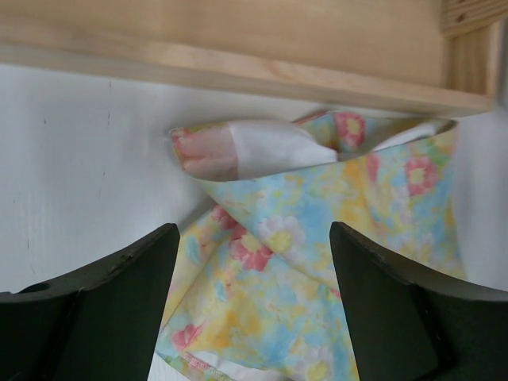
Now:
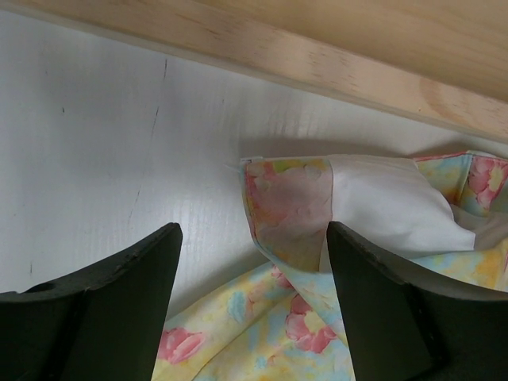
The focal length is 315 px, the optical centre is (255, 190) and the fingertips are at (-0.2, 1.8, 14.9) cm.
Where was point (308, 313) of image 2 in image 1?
[243, 236]
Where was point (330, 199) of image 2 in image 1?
[232, 143]
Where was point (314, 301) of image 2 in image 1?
[236, 210]
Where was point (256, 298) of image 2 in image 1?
[206, 241]
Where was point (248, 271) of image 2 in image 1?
[194, 221]
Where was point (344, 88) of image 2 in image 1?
[217, 70]
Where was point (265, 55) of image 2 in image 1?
[164, 57]
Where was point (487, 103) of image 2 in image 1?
[308, 68]
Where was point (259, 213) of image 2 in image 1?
[185, 158]
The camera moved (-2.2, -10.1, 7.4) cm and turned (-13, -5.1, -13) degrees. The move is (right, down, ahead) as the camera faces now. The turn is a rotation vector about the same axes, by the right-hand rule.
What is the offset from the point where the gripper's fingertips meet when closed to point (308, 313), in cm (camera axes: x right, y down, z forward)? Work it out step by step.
Same point in image 1: (243, 236)
Lens distortion: small
Without the rotation = (243, 236) rotated by (13, 5.1, 13) degrees = (269, 164)
Parallax in y = 164 - 313 = -149 px
Pixels from centre = 164 - 190 = -26 px
Depth = (focal length × move down - pixels from centre × move ahead) / parallax = (315 × (-10.1) - (-26) × 7.4) / (-149) = (-3181.5 - (-192.4)) / (-149) = -2989.1 / (-149) = 20.1 cm
Right of the camera = (x - centre x) × depth / focal length = (308 - 255) × 20.1 / 315 = 3.4 cm
Down from the camera = (y - centre y) × depth / focal length = (313 - 190) × 20.1 / 315 = 7.8 cm
From the fingertips = (right, down, depth) - fingertips = (3.4, 7.8, 20.1) - (-0.2, 1.8, 14.9) = (3.6, 6.0, 5.2) cm
If I closed now, would that point be between the fingertips? no
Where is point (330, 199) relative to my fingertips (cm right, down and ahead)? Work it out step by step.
Same point in image 1: (232, 143)
Lens distortion: small
Without the rotation = (232, 143) rotated by (13, 5.1, 13) degrees = (280, 66)
Parallax in y = 66 - 199 = -133 px
Pixels from centre = 66 - 190 = -124 px
Depth = (focal length × move down - pixels from centre × move ahead) / parallax = (315 × (-10.1) - (-124) × 7.4) / (-133) = (-3181.5 - (-917.6)) / (-133) = -2263.9 / (-133) = 17.0 cm
Right of the camera = (x - centre x) × depth / focal length = (330 - 255) × 17.0 / 315 = 4.0 cm
Down from the camera = (y - centre y) × depth / focal length = (199 - 190) × 17.0 / 315 = 0.5 cm
From the fingertips = (right, down, depth) - fingertips = (4.0, 0.5, 17.0) - (-0.2, 1.8, 14.9) = (4.2, -1.3, 2.1) cm
If I closed now, would that point be between the fingertips? no
